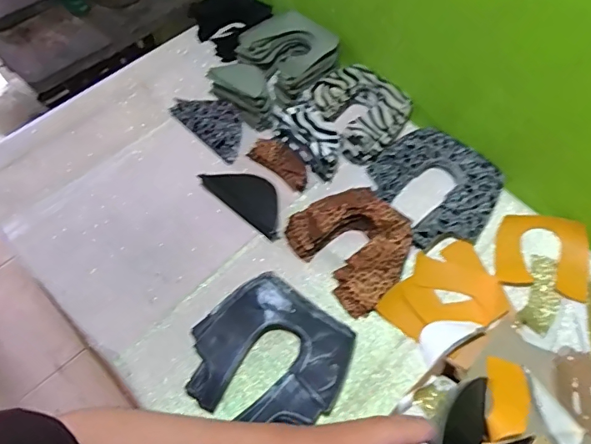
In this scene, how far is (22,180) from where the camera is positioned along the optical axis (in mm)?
785

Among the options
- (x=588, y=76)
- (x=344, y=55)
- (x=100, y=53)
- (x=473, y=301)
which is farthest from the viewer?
(x=100, y=53)

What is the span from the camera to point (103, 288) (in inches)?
27.92

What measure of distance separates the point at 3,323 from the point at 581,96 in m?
1.578

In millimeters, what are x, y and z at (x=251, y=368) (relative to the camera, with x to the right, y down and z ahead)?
(-57, 192, 632)

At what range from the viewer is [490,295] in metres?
0.652

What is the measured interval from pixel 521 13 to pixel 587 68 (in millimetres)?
103

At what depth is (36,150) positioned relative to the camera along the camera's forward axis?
0.804m

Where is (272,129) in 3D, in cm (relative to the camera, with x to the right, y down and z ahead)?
(-3.9, -15.7, 82.0)

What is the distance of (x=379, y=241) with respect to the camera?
0.677 meters

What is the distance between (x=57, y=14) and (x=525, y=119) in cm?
91.9

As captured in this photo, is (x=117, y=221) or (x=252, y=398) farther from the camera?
(x=117, y=221)

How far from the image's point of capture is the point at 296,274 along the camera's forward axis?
2.267 feet

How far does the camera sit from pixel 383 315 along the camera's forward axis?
2.179 ft

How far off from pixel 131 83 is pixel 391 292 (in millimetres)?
598

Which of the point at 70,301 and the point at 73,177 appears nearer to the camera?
the point at 70,301

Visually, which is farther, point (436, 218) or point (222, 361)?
point (436, 218)

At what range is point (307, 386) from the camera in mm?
596

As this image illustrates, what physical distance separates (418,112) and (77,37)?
68.5 cm

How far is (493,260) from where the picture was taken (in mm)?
694

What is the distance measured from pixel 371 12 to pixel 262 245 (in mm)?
402

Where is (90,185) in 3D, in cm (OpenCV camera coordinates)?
(-33.0, -5.9, 79.7)

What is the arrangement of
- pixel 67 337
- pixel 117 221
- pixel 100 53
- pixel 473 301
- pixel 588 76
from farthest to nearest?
pixel 67 337 → pixel 100 53 → pixel 117 221 → pixel 473 301 → pixel 588 76
